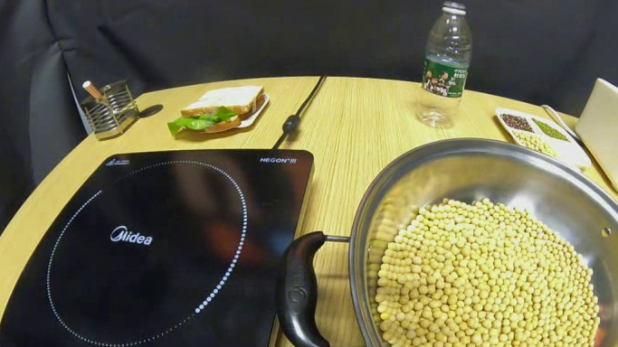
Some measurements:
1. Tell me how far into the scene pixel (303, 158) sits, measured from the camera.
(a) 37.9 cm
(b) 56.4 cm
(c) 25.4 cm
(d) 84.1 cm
(c) 25.4 cm
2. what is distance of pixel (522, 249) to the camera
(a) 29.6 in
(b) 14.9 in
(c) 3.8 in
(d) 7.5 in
(d) 7.5 in
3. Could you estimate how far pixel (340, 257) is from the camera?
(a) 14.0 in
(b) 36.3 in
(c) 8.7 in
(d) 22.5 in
(c) 8.7 in
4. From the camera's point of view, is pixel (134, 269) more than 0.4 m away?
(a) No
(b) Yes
(a) No
